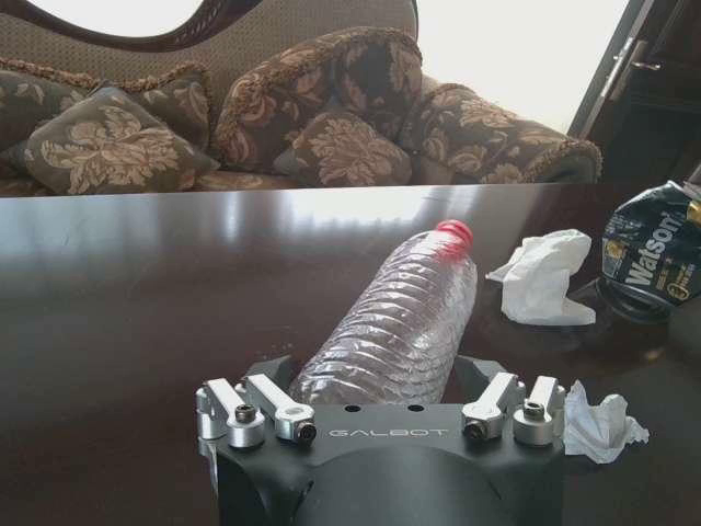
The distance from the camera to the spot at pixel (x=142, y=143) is 106.3 centimeters.
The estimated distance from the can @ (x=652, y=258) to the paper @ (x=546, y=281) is 13.4 centimeters.
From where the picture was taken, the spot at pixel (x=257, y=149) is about 129.6 centimeters away.
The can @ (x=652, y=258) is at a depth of 36.6 centimeters.
